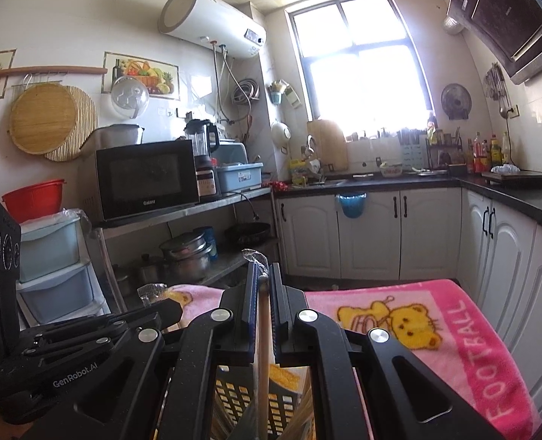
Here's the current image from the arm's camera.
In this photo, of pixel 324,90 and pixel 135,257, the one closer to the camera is pixel 135,257.
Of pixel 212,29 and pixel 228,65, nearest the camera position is pixel 212,29.
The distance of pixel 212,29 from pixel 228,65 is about 45.9 cm.
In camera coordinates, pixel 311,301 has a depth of 51.5 cm.
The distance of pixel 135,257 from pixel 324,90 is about 201.7 cm.
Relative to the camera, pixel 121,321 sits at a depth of 10.9 cm.
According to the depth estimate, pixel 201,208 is 101.6 cm from the camera.
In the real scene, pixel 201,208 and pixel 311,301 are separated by 69.0 cm, point to point.
